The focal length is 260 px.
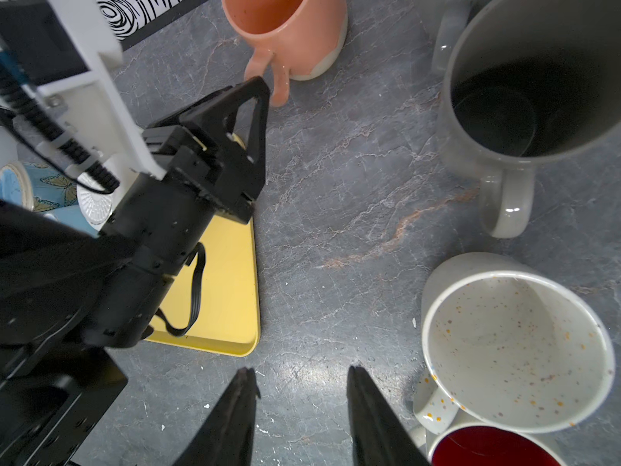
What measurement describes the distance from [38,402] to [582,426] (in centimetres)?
38.1

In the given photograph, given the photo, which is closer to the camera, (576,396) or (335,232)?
(576,396)

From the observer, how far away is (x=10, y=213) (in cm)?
10.0

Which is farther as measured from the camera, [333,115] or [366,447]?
[333,115]

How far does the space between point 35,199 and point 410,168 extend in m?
0.451

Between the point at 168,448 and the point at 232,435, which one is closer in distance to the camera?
the point at 232,435

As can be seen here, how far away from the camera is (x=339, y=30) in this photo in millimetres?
231

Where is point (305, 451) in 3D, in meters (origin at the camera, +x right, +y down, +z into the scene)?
(-0.007, 0.251, 0.321)

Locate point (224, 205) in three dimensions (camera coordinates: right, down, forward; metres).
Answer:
(-0.057, -0.017, 0.170)

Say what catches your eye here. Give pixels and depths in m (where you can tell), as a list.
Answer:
- orange mug (291, 36): 0.200 m
- dark grey mug (549, 80)

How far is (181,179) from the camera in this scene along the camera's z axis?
0.519 ft

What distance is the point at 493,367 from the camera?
0.680 feet

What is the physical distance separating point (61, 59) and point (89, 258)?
3.44 inches

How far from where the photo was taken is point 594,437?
0.218 meters

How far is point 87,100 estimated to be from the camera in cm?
12.4

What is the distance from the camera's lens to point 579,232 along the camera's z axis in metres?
0.211

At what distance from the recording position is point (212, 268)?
35.2cm

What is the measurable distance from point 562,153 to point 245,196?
177 millimetres
